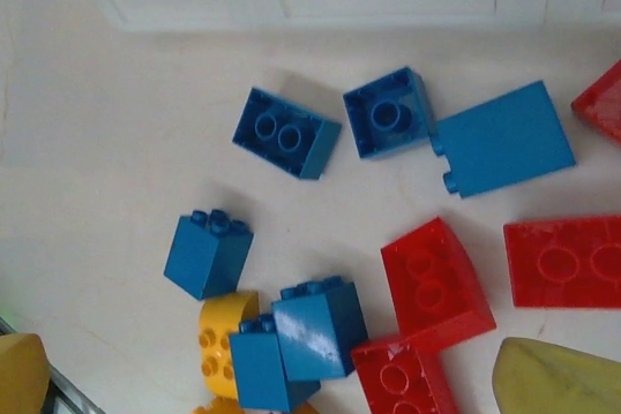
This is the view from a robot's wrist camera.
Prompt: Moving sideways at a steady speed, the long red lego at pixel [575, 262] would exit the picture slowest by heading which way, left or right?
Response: left

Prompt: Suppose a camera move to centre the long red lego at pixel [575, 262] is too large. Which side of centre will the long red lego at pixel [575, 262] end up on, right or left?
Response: left

